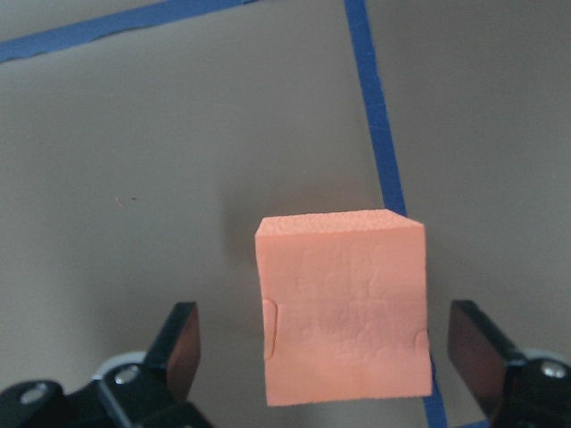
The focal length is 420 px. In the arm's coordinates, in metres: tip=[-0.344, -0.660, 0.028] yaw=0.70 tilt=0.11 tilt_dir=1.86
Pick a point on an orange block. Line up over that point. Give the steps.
Orange block: at (343, 274)
Where the gripper would land: (322, 313)
Gap right in the picture ≈ 0.005 m
Gap up in the picture ≈ 0.019 m
Picture right, in the arm's axes = (cos(yaw), sin(yaw)) = (cos(0.70), sin(0.70)) = (0.765, 0.644)
Picture up, in the arm's axes = (-sin(yaw), cos(yaw)) = (-0.644, 0.765)
Move = gap right * picture right + gap up * picture up = 0.005 * (0.765, 0.644) + 0.019 * (-0.644, 0.765) = (-0.008, 0.018) m
Goal = tip + move = (-0.344, -0.660) + (-0.008, 0.018) = (-0.352, -0.642) m
Distance to move = sqrt((-0.008)^2 + 0.018^2) = 0.01970 m
Already lined up (within 0.02 m)? 0.01970 < 0.02, so yes
